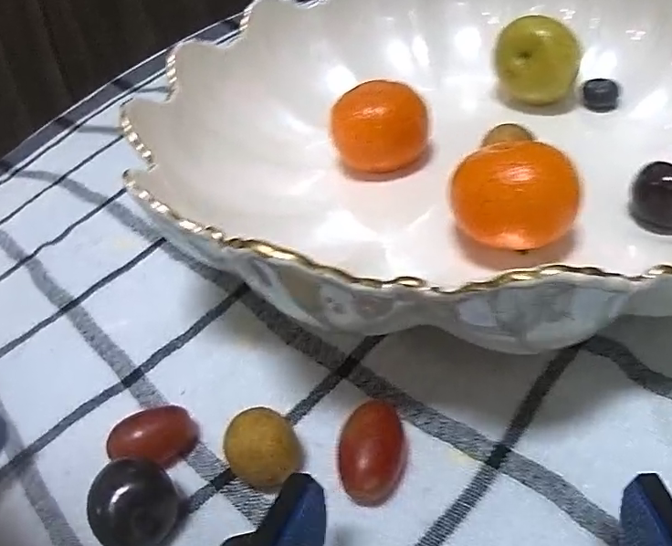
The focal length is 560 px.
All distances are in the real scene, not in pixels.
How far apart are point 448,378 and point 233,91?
0.182m

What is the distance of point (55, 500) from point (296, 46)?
250 mm

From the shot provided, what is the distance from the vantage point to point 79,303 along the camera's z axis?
0.236 meters

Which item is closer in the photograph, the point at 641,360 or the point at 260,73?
the point at 641,360

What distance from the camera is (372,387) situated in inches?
7.02

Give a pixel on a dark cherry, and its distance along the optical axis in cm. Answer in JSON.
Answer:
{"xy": [131, 505], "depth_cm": 13.9}

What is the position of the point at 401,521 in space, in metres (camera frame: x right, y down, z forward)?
(0.016, 0.067, 0.142)

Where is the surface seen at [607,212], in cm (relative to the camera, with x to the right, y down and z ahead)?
(10.9, -2.7, 20.9)

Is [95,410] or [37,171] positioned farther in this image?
[37,171]

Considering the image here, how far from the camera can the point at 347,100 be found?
9.49 inches

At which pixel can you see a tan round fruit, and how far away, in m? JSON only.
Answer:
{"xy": [262, 446], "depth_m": 0.150}

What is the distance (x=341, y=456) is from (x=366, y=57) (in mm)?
240

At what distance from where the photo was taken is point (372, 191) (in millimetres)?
243

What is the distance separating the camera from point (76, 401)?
196 mm

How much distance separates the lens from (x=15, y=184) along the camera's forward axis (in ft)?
1.107

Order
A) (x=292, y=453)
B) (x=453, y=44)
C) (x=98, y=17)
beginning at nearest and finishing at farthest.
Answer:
1. (x=292, y=453)
2. (x=453, y=44)
3. (x=98, y=17)

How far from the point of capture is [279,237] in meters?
0.225

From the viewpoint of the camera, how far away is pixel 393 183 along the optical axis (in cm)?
24.5

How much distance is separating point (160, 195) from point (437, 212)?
0.363 feet

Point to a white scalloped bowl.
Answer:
(210, 211)
